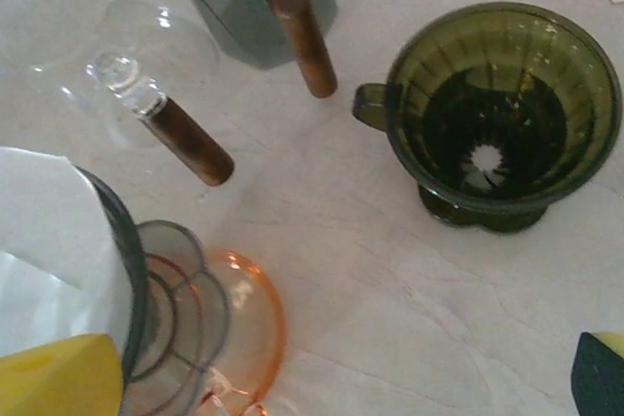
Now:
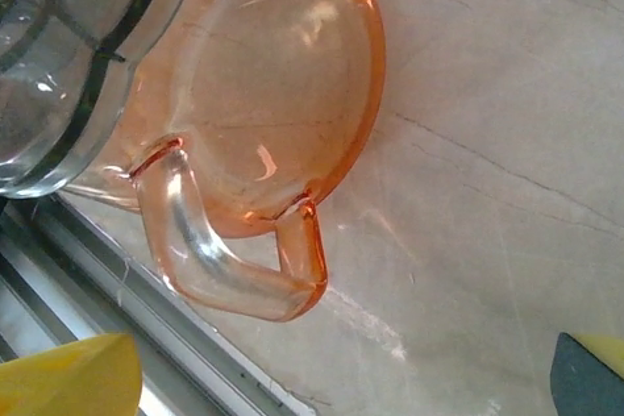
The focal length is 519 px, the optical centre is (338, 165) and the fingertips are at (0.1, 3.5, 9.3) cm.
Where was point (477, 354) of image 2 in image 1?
out of view
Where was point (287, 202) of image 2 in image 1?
[245, 407]
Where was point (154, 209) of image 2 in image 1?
out of view
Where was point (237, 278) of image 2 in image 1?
out of view
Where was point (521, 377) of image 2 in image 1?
out of view
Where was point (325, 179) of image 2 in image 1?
[260, 389]
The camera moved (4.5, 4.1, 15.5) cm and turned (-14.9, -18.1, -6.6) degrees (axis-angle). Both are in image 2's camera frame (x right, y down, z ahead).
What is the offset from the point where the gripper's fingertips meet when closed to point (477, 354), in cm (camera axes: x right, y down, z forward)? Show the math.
Match in image 1: out of view, so can't triangulate
Estimated depth ≈ 13.8 cm
Right of the camera = (x - centre x) * depth / focal length = (477 - 338) * 13.8 / 519 = 3.7 cm
Down from the camera = (y - centre y) * depth / focal length = (354 - 165) * 13.8 / 519 = 5.0 cm
Offset = (right, down, depth) - fingertips = (3.7, 5.0, 13.8) - (0.1, 3.5, 9.3) = (3.6, 1.5, 4.5) cm
Between the fingers? no
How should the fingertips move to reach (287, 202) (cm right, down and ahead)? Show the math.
Match in image 1: (245, 407)
Lens distortion: small
Corrected for the turn = (245, 407) rotated by (14.9, 18.1, 6.6) degrees = (394, 253)
Shift in x = 394 - 287 = 107 px
Pixels from centre = 394 - 338 = 56 px
Depth = (focal length * move right - pixels from centre * move ahead) / shift = (519 * 4.5 - 56 * 15.5) / 107 = (2335.5 - 868) / 107 = 1467.5 / 107 = 13.7 cm
Right of the camera = (x - centre x) * depth / focal length = (287 - 338) * 13.7 / 519 = -1.3 cm
Down from the camera = (y - centre y) * depth / focal length = (202 - 165) * 13.7 / 519 = 1.0 cm
Offset = (right, down, depth) - fingertips = (-1.3, 1.0, 13.7) - (0.1, 3.5, 9.3) = (-1.4, -2.5, 4.4) cm
Between the fingers? no
